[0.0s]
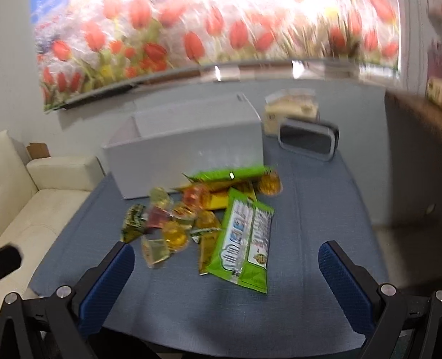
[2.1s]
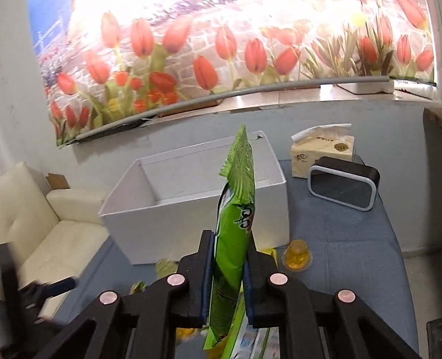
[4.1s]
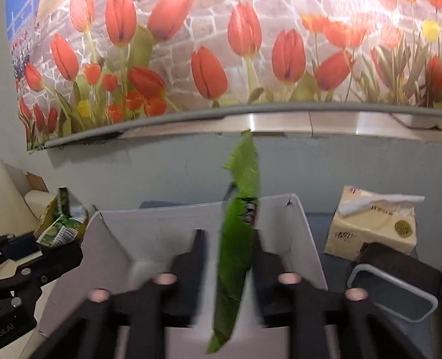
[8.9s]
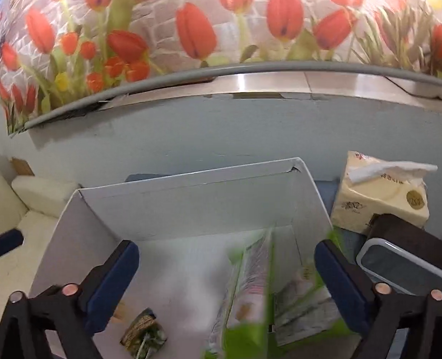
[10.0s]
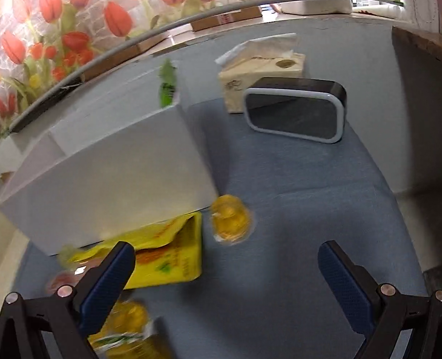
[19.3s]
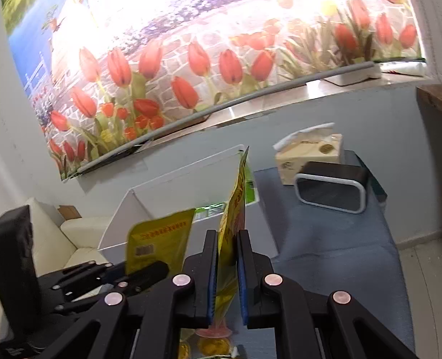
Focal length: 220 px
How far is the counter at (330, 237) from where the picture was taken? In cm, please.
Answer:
31.4 cm
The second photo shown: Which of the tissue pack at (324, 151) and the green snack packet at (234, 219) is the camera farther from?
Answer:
The tissue pack
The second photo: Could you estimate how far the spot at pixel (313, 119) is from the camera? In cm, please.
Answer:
56.0 cm
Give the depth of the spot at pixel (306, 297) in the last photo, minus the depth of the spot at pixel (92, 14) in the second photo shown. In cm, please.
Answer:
-40.2 cm
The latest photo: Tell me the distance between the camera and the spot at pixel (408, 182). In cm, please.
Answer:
54.0 cm
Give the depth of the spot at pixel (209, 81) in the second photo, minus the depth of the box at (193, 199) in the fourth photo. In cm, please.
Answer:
30.8 cm
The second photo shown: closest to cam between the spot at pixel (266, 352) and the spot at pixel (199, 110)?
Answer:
The spot at pixel (266, 352)
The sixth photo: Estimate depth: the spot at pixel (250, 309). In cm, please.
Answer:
6.5 cm
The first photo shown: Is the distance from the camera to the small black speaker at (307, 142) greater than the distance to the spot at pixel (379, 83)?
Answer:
No
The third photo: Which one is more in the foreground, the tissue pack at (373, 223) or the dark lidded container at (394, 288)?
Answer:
The dark lidded container
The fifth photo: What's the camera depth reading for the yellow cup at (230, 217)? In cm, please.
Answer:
19.2 cm
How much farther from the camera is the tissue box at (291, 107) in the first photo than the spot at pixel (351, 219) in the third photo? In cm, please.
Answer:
25.2 cm
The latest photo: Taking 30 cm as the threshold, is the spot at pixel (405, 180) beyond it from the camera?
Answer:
Yes
